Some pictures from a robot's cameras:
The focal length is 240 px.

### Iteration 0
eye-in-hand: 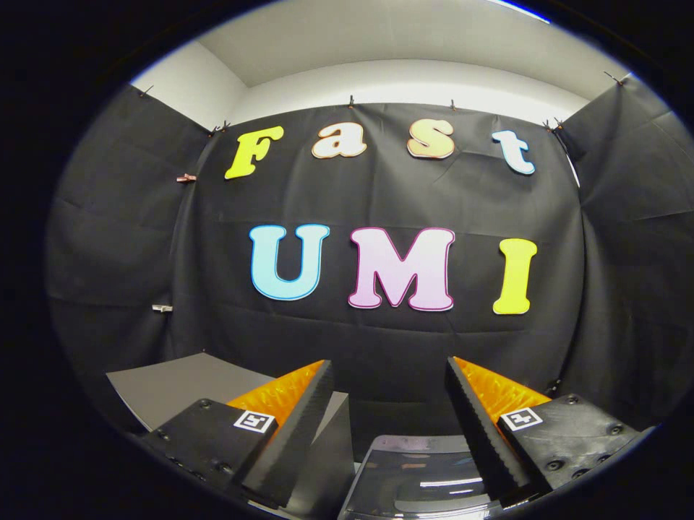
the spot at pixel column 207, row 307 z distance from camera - 98.6 cm
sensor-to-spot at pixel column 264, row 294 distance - 88.2 cm

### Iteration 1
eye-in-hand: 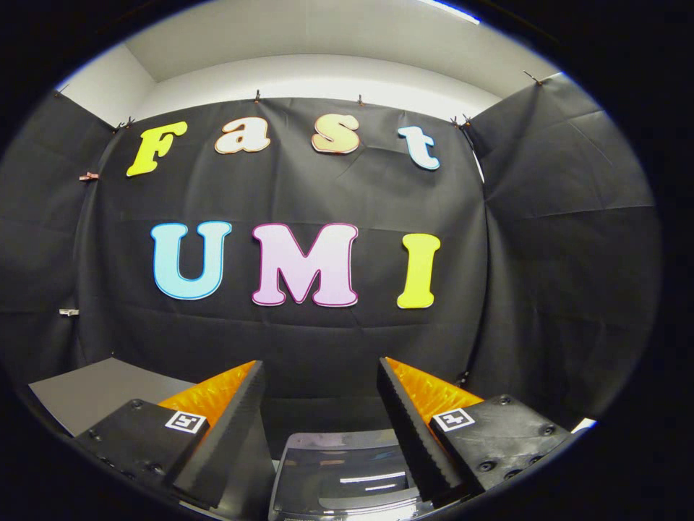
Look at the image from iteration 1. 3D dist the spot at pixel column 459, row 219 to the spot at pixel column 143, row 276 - 127.3 cm
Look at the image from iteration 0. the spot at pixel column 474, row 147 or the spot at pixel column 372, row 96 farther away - The spot at pixel column 372, row 96
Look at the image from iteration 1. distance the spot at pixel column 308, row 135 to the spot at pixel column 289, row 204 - 33.9 cm
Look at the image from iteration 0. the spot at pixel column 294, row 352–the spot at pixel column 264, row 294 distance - 27.2 cm
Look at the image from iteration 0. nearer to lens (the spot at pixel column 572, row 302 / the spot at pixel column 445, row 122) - The spot at pixel column 572, row 302
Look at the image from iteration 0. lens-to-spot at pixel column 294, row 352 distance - 81.8 cm
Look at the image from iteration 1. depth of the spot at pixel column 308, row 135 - 79.1 cm
